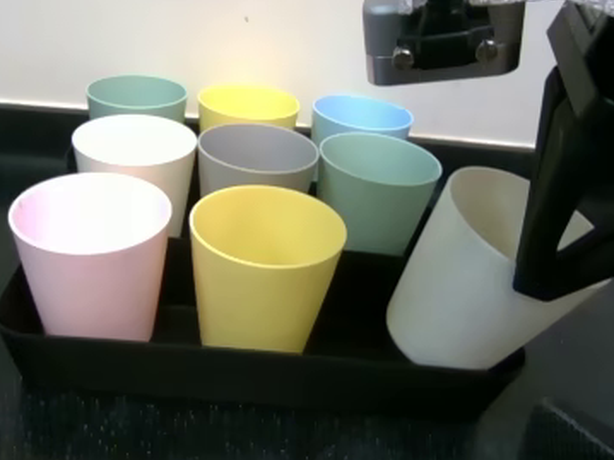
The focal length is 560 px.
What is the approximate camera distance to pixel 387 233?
34.3 cm

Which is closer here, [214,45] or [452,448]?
[452,448]

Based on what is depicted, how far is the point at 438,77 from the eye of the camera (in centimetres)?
15.1

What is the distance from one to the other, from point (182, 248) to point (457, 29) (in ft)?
0.695

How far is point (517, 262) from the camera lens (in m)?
0.206

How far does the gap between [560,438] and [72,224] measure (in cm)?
25.2

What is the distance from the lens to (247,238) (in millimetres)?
294

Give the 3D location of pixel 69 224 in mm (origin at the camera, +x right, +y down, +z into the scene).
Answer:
(-123, -3, 275)

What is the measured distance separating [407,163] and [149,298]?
18.9cm

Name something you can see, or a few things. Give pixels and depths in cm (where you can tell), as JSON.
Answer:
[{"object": "black tray", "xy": [259, 378], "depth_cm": 25.6}, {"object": "yellow cup", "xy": [267, 262]}, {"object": "pink cup", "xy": [91, 257], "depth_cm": 22.8}]

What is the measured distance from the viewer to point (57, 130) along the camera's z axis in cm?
46.2

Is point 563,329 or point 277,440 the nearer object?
point 277,440

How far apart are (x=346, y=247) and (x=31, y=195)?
0.608 ft

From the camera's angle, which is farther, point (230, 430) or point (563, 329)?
point (563, 329)

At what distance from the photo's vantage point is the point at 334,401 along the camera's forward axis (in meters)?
0.271

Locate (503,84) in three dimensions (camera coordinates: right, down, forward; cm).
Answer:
(15.9, -11.9, 48.6)

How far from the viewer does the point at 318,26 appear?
1.474 ft

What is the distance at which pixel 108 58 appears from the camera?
447 millimetres
